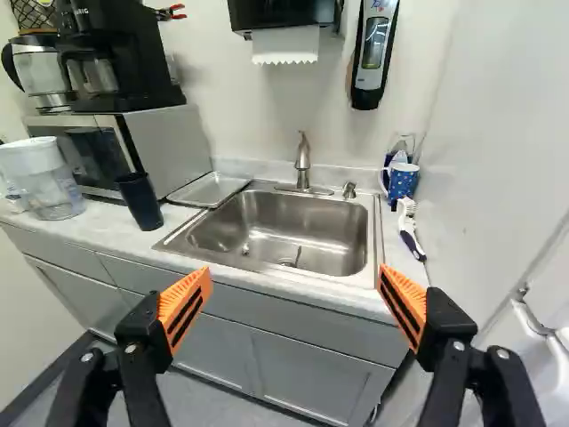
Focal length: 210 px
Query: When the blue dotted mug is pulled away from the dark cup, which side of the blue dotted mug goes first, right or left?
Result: right
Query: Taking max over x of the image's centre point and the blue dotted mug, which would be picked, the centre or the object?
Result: the object
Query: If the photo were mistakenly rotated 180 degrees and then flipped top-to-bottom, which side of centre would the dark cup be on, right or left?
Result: right
